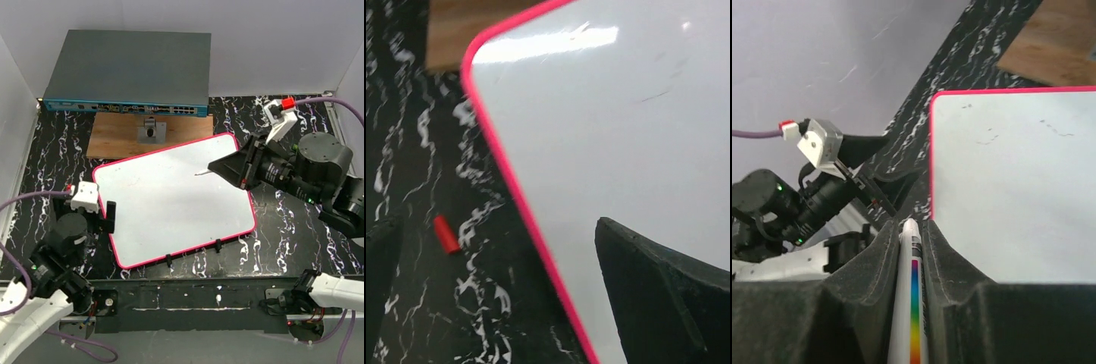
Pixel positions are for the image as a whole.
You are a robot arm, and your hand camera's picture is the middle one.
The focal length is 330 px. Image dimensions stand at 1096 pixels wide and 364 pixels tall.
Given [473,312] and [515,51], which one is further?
[473,312]

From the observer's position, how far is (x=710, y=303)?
73 millimetres

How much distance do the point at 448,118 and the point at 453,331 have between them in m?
0.235

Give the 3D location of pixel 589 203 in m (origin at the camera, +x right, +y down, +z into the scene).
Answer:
(0.025, 0.013, 0.206)

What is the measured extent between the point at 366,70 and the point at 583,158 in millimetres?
374

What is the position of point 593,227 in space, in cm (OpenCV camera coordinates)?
(2.8, 2.8, 20.9)

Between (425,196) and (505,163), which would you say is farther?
(425,196)

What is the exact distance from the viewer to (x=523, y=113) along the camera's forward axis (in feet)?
0.620

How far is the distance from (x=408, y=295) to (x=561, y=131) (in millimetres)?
229

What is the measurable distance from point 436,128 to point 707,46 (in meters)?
0.283

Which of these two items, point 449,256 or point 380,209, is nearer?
point 449,256

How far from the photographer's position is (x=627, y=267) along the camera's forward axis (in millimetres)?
117

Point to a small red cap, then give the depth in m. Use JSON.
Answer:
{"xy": [446, 233], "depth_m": 0.319}

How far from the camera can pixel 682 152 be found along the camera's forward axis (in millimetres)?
215

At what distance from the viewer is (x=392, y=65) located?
1.378 ft

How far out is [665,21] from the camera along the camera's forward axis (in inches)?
7.91

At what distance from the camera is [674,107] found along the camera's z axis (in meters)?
0.210

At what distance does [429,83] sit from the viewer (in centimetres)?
40.4
